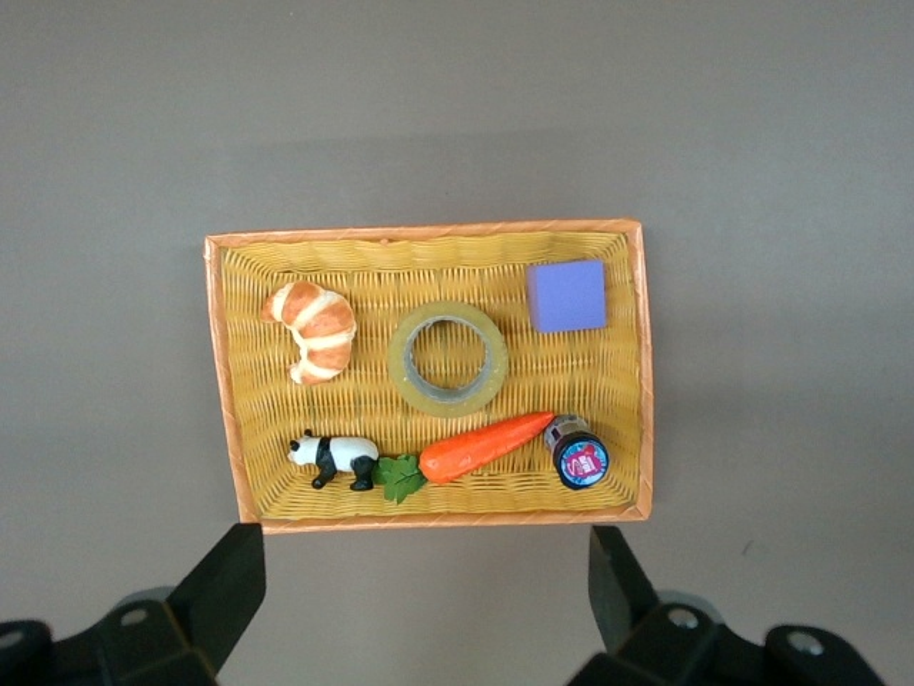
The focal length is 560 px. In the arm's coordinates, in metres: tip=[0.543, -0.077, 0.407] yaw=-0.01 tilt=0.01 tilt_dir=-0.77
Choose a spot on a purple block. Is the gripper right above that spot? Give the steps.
Purple block: pixel (566, 292)
Where the gripper would land: (449, 372)
Offset right in the image ~ 0.108 m
Offset up in the image ~ 0.079 m
Image right, in the arm's axes = (cos(yaw), sin(yaw)) = (cos(-0.01), sin(-0.01)) = (1.000, -0.010)
Image up, in the arm's axes = (-sin(yaw), cos(yaw)) = (0.010, 1.000)
Move = offset right * image right + offset up * image up = 0.108 * (1.000, -0.010) + 0.079 * (0.010, 1.000) = (0.109, 0.078) m
Target = tip + move = (0.543, -0.077) + (0.109, 0.078) = (0.652, 0.001) m
Distance to move = sqrt(0.109**2 + 0.078**2) = 0.134 m
Lined up (within 0.02 m)? 0.134 >= 0.02, so no
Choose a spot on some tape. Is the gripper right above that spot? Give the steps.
Tape: pixel (430, 399)
Where the gripper would land: (449, 372)
Offset right in the image ~ -0.018 m
Offset up in the image ~ -0.019 m
Image right, in the arm's axes = (cos(yaw), sin(yaw)) = (cos(-0.01), sin(-0.01)) = (1.000, -0.010)
Image up, in the arm's axes = (-sin(yaw), cos(yaw)) = (0.010, 1.000)
Move = offset right * image right + offset up * image up = -0.018 * (1.000, -0.010) + (-0.019) * (0.010, 1.000) = (-0.018, -0.019) m
Target = tip + move = (0.543, -0.077) + (-0.018, -0.019) = (0.525, -0.096) m
Distance to move = sqrt((-0.018)**2 + (-0.019)**2) = 0.026 m
Lined up (within 0.02 m)? 0.026 >= 0.02, so no
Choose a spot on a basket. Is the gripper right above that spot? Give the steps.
Basket: pixel (591, 375)
Where the gripper would land: (449, 372)
Offset right in the image ~ 0.145 m
Offset up in the image ~ -0.006 m
Image right, in the arm's axes = (cos(yaw), sin(yaw)) = (cos(-0.01), sin(-0.01)) = (1.000, -0.010)
Image up, in the arm's axes = (-sin(yaw), cos(yaw)) = (0.010, 1.000)
Move = offset right * image right + offset up * image up = 0.145 * (1.000, -0.010) + (-0.006) * (0.010, 1.000) = (0.145, -0.007) m
Target = tip + move = (0.543, -0.077) + (0.145, -0.007) = (0.688, -0.084) m
Distance to move = sqrt(0.145**2 + (-0.007)**2) = 0.145 m
Lined up (within 0.02 m)? 0.145 >= 0.02, so no
